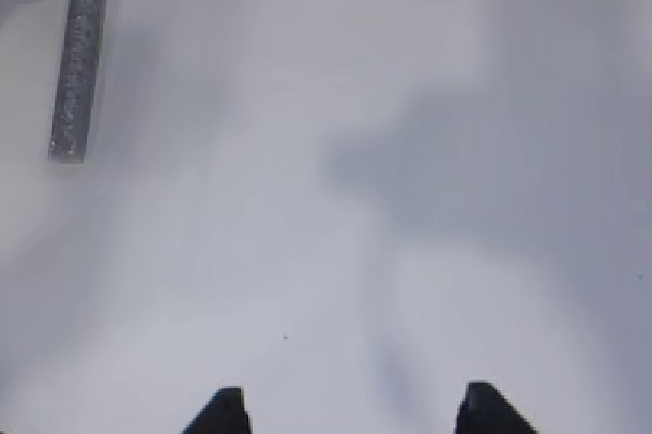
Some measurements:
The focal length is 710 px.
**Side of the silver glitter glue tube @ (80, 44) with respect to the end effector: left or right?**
left

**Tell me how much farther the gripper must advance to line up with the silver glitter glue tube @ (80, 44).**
0.267 metres more.

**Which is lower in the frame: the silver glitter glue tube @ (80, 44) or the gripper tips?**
In the frame, the gripper tips appear lower than the silver glitter glue tube @ (80, 44).

